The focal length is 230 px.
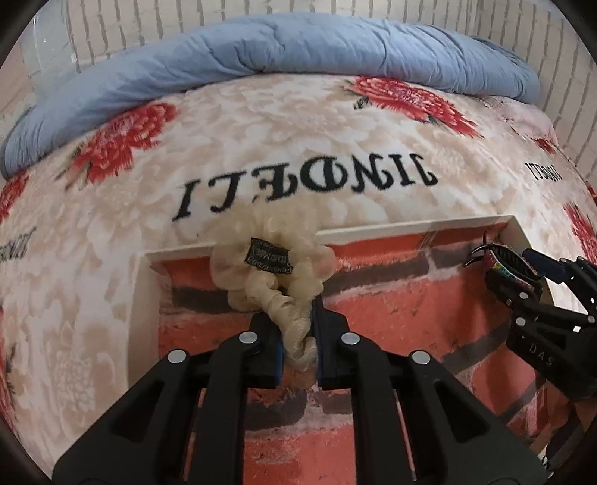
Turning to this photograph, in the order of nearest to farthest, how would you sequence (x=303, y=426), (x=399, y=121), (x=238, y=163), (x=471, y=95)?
(x=303, y=426) < (x=238, y=163) < (x=399, y=121) < (x=471, y=95)

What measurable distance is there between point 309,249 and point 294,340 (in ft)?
0.134

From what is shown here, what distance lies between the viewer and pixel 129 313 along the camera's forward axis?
3.98 inches

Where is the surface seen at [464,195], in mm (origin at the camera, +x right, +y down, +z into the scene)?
(192, -49, 214)

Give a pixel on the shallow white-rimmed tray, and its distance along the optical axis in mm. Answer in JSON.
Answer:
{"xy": [410, 231], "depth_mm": 153}

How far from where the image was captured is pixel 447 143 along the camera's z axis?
0.260m

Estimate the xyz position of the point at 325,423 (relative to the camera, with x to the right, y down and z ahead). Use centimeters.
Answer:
(1.5, 10.7, 10.1)

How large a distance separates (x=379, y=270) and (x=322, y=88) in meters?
0.360

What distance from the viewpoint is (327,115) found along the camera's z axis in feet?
0.951

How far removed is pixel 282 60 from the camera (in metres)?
0.376

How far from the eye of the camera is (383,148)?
0.246 m

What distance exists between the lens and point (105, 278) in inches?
5.78

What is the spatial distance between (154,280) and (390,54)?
0.606 metres

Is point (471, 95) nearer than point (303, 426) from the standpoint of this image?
No

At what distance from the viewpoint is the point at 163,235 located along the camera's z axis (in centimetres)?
17.4

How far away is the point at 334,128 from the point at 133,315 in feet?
0.925

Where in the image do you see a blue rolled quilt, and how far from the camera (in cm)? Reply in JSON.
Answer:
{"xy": [298, 44], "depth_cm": 35.8}

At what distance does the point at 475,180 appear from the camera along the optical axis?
0.739 ft

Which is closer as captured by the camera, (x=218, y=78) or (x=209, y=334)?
(x=209, y=334)
